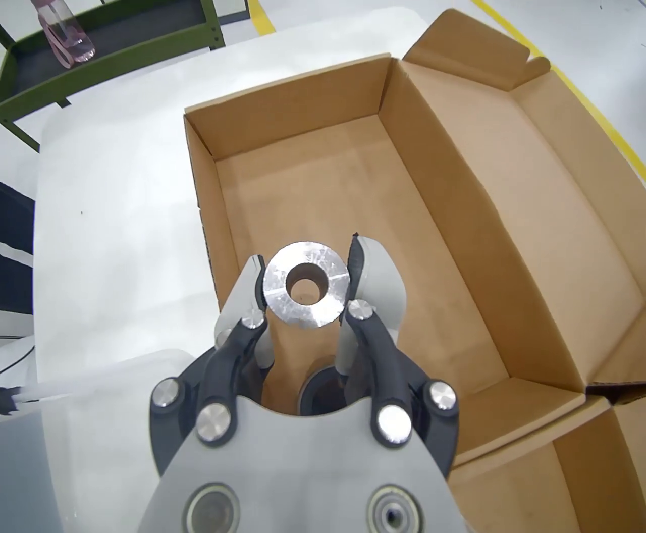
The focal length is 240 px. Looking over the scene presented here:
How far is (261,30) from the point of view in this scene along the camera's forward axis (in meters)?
1.40

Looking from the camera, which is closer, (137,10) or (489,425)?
(489,425)

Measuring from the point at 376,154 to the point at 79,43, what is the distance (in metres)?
0.98

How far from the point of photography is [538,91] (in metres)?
0.29

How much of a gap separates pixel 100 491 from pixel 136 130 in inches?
15.40

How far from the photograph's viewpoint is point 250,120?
0.24m

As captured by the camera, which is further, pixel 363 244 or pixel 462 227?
pixel 462 227

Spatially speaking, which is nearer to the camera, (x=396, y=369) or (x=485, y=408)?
(x=396, y=369)

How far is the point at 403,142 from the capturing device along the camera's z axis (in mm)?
250

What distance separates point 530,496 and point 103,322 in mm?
409

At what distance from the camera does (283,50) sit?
32.9cm

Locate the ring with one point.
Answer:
[305, 291]

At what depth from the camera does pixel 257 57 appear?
1.075ft

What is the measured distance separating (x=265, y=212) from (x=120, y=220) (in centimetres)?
16.8

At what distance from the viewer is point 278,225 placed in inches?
9.68

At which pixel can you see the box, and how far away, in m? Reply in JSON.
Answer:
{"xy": [453, 201], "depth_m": 0.208}

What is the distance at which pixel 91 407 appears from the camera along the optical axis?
0.690ft

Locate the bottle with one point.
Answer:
(63,33)

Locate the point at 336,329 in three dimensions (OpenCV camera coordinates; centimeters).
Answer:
(1.9, 6.3, 21.4)

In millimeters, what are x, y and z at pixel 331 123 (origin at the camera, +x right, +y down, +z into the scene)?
(18, -157, 276)
